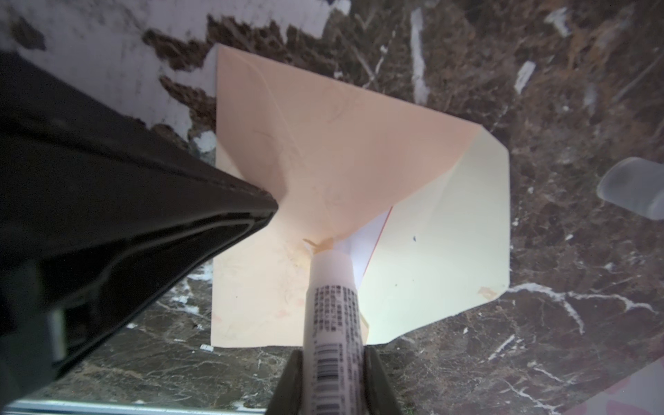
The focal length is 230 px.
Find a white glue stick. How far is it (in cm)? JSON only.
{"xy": [333, 365], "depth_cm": 7.8}
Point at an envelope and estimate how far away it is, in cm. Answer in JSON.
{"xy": [351, 154], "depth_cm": 10.5}
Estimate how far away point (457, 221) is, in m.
0.134
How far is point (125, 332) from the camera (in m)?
0.139
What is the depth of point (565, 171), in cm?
13.1
